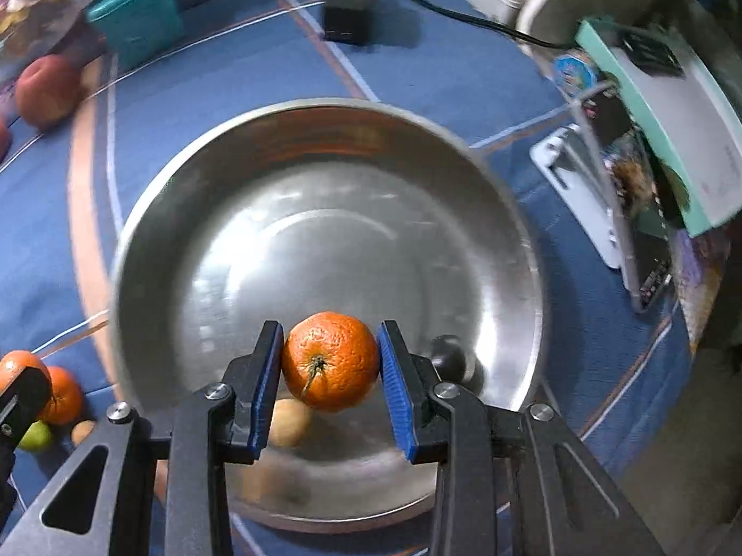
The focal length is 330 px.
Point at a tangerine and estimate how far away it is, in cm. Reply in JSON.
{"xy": [329, 354], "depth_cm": 10.5}
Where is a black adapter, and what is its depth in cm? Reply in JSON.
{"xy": [347, 8], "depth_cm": 20.8}
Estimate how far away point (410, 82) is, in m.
0.227
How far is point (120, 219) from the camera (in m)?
0.196
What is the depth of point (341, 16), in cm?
21.6
